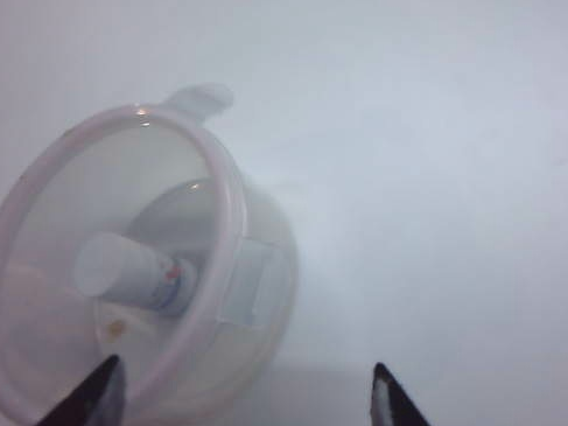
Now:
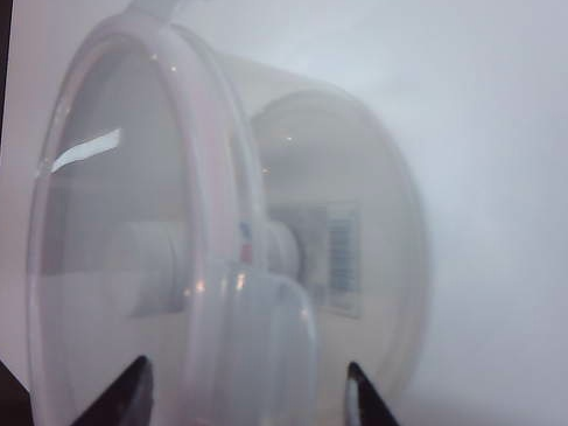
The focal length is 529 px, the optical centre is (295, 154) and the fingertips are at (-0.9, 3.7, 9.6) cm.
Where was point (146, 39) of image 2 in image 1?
[188, 127]
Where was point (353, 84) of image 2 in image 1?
[264, 178]
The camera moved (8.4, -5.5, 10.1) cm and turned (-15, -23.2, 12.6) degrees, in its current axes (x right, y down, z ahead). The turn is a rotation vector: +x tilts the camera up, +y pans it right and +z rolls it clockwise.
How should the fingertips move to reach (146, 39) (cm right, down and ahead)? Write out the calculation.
Same point in image 1: (188, 127)
Lens distortion: small
Without the rotation = (188, 127) rotated by (15, 23.2, -12.6) degrees = (385, -17)
Parallax in x = 385 - 146 = 239 px
Pixels from centre = 385 - 295 = 90 px
Depth = (focal length * move right - pixels from centre * move ahead) / parallax = (529 * 8.4 - 90 * 10.1) / 239 = (4443.6 - 909) / 239 = 3534.6 / 239 = 14.8 cm
Right of the camera = (x - centre x) * depth / focal length = (146 - 295) * 14.8 / 529 = -4.2 cm
Down from the camera = (y - centre y) * depth / focal length = (39 - 154) * 14.8 / 529 = -3.2 cm
Offset = (right, down, depth) - fingertips = (-4.2, -3.2, 14.8) - (-0.9, 3.7, 9.6) = (-3.3, -6.9, 5.2) cm
Between the fingers? no
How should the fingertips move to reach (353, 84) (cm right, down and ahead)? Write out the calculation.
Same point in image 1: (264, 178)
Lens distortion: small
Without the rotation = (264, 178) rotated by (15, 23.2, -12.6) degrees = (478, 15)
Parallax in x = 478 - 353 = 125 px
Pixels from centre = 478 - 295 = 183 px
Depth = (focal length * move right - pixels from centre * move ahead) / parallax = (529 * 8.4 - 183 * 10.1) / 125 = (4443.6 - 1848.3) / 125 = 2595.3 / 125 = 20.8 cm
Right of the camera = (x - centre x) * depth / focal length = (353 - 295) * 20.8 / 529 = 2.3 cm
Down from the camera = (y - centre y) * depth / focal length = (84 - 154) * 20.8 / 529 = -2.8 cm
Offset = (right, down, depth) - fingertips = (2.3, -2.8, 20.8) - (-0.9, 3.7, 9.6) = (3.2, -6.5, 11.2) cm
Between the fingers? no
